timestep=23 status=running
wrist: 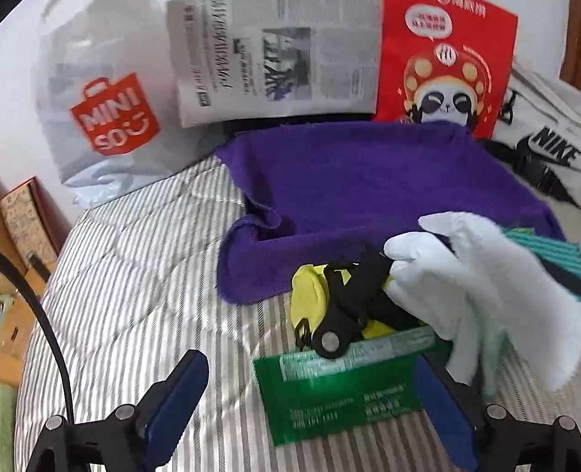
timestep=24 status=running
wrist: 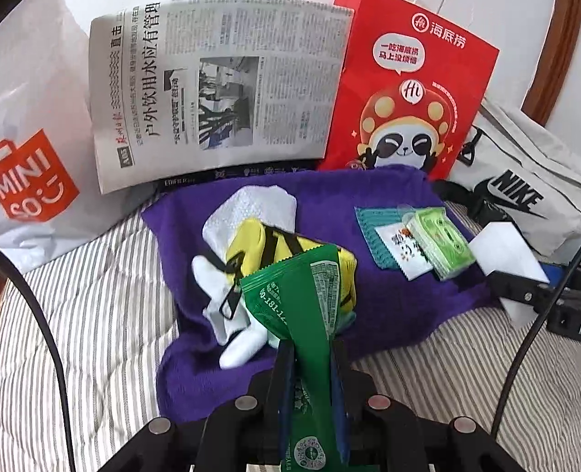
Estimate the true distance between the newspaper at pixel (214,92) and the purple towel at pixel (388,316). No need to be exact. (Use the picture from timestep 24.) The direct distance between the newspaper at pixel (214,92) and the purple towel at pixel (388,316) works out to 28 cm.
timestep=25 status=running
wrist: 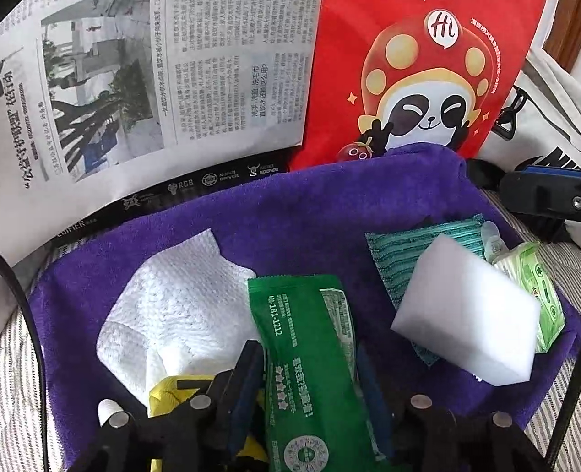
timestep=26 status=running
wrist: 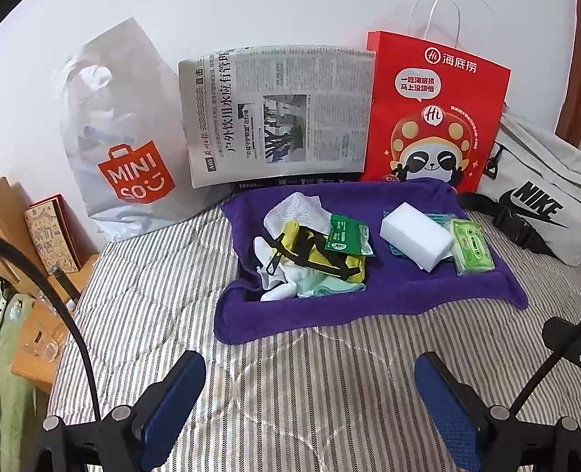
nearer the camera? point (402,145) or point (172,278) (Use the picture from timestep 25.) Looking at point (402,145) and point (172,278), the camera sits closer to point (172,278).
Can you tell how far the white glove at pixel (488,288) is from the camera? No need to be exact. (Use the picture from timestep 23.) Relative to the camera, the white glove at pixel (488,288) sits at a depth of 10 cm.
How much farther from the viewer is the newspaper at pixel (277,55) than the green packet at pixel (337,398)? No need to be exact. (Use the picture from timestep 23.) With the green packet at pixel (337,398) set to zero depth, the newspaper at pixel (277,55) sits at 17 cm.
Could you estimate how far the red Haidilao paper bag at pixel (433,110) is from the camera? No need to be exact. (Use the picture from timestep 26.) Measured from the camera, the red Haidilao paper bag at pixel (433,110) is 37 cm away.
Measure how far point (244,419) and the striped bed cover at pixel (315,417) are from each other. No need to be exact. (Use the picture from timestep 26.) From point (244,419) to the striped bed cover at pixel (315,417) it is 6 cm.
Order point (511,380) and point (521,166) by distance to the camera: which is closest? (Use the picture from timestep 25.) Weighing point (511,380) against point (521,166) for camera distance, the nearer is point (511,380).
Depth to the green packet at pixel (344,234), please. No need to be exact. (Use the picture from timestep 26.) The image puts the green packet at pixel (344,234) at a depth of 34 cm.
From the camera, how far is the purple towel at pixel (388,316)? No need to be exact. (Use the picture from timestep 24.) The camera sees the purple towel at pixel (388,316) at a depth of 23 cm.
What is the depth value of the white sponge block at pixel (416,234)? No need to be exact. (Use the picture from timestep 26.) The white sponge block at pixel (416,234) sits 31 cm from the camera.
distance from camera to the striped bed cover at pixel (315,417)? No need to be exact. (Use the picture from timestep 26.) The striped bed cover at pixel (315,417) sits 21 cm from the camera.
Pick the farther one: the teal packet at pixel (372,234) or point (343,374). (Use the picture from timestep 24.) Depth comparison of the teal packet at pixel (372,234) and point (343,374): the farther is the teal packet at pixel (372,234).
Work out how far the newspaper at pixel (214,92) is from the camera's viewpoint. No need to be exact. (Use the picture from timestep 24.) The z-distance from the camera to the newspaper at pixel (214,92) is 26 cm.
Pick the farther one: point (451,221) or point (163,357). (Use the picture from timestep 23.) From the camera's viewpoint, the farther of point (451,221) and point (163,357) is point (163,357).
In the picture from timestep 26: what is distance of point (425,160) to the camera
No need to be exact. Point (425,160) is at a depth of 41 cm.
